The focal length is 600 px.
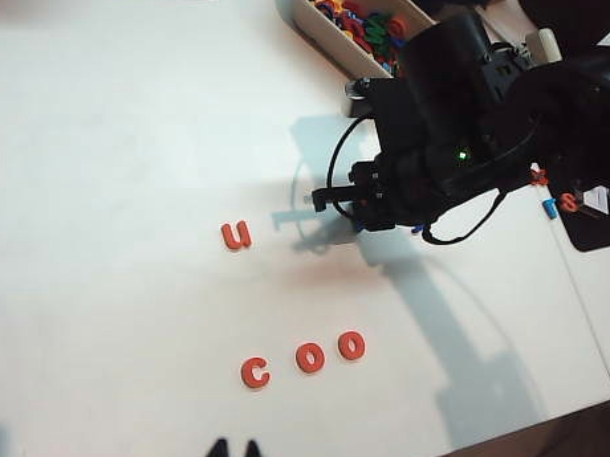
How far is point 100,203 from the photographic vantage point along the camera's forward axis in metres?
0.484

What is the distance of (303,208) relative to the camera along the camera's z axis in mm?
565

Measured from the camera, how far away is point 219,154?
1.797ft

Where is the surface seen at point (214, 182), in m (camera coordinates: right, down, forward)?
(-0.081, -0.042, 0.535)

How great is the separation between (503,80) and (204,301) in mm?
280

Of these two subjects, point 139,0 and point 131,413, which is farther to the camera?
point 139,0

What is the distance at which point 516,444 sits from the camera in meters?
1.437

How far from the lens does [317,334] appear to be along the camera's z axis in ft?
1.716

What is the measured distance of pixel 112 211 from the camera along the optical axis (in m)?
0.485

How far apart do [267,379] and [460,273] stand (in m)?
0.242

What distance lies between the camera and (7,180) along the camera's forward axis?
459 millimetres

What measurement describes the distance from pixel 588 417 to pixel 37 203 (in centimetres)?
151.6

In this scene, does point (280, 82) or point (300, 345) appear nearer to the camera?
point (300, 345)

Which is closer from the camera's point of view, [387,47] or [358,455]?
[358,455]

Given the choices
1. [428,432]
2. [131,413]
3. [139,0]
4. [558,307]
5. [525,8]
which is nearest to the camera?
[131,413]

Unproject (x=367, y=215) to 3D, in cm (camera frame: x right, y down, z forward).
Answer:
(5.1, -1.1, 48.9)

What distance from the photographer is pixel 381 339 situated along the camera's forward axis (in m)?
0.549

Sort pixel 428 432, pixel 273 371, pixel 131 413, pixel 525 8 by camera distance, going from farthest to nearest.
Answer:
pixel 525 8 > pixel 428 432 > pixel 273 371 > pixel 131 413

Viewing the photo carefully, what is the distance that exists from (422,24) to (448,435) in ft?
1.411

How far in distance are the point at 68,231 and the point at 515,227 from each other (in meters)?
0.467

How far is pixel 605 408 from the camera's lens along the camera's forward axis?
1593 mm

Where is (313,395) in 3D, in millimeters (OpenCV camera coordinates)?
(7, 138, 501)

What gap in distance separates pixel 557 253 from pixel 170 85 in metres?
0.460
